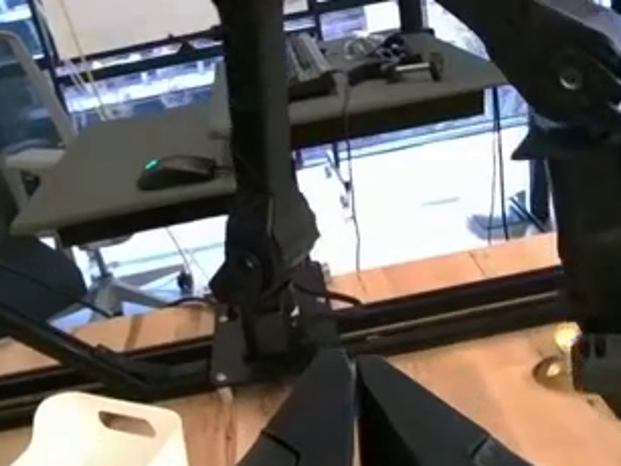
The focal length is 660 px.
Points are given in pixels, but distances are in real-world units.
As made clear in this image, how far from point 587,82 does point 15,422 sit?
22.63 inches

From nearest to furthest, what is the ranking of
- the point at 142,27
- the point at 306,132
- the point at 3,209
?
the point at 306,132
the point at 3,209
the point at 142,27

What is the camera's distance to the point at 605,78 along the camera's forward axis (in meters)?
0.389

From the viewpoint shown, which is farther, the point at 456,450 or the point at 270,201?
the point at 270,201

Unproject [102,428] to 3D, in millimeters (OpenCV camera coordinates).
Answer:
(-167, 157, 516)

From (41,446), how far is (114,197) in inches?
22.03

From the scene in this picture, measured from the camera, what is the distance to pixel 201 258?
264.2 cm

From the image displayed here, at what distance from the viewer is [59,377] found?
65.9 centimetres

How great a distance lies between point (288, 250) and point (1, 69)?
1.641 m

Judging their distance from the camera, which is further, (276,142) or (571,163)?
(276,142)

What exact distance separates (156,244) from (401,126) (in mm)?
2060

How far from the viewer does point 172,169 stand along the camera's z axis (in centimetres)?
100.5

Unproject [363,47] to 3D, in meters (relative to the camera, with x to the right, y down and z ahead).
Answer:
(0.093, -0.327, 1.180)

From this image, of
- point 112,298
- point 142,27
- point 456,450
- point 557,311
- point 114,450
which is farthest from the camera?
point 142,27

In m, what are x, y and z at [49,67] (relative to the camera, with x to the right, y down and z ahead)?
(-1.185, -0.745, 2.990)

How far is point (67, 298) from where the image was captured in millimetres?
1708

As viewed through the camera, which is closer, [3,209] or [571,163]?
[571,163]

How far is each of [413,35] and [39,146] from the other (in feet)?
4.068

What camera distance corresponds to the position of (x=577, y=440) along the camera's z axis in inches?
19.41

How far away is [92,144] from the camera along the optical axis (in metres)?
1.321

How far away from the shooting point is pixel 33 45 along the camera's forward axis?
9.711ft

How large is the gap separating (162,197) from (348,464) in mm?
947

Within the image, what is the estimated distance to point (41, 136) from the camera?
2.006 metres
